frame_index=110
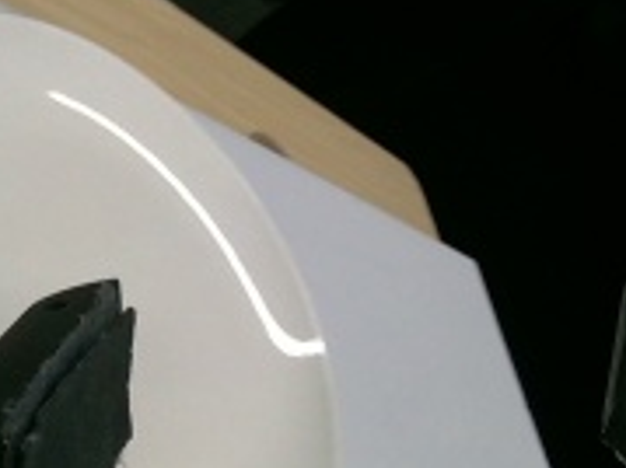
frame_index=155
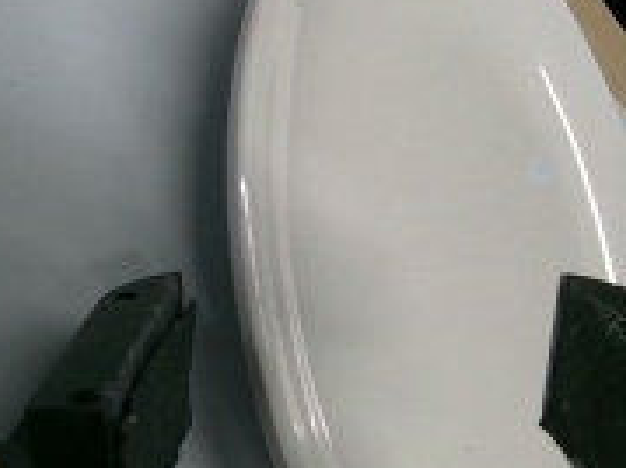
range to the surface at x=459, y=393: 18.6 cm
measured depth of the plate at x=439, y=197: 19.4 cm
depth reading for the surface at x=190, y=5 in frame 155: 14.3 cm
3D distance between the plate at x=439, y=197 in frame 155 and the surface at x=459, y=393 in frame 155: 4.9 cm
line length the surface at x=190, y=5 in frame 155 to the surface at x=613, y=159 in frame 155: 17.2 cm
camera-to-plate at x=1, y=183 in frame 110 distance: 22.9 cm
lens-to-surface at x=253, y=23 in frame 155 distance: 13.2 cm
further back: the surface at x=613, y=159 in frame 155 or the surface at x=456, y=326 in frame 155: The surface at x=613, y=159 in frame 155
